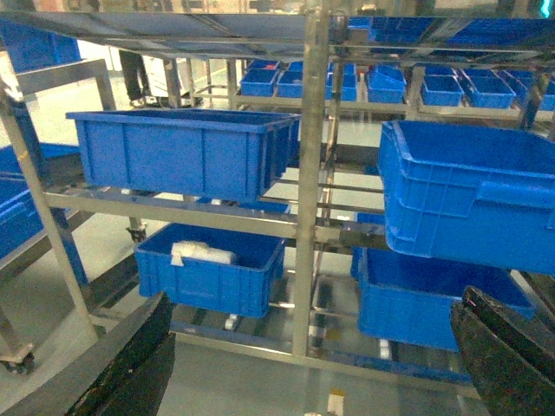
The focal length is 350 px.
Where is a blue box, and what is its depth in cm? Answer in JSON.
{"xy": [224, 288], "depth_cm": 101.9}
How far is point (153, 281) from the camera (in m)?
1.071
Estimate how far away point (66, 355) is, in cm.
123.0
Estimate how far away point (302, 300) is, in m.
0.823
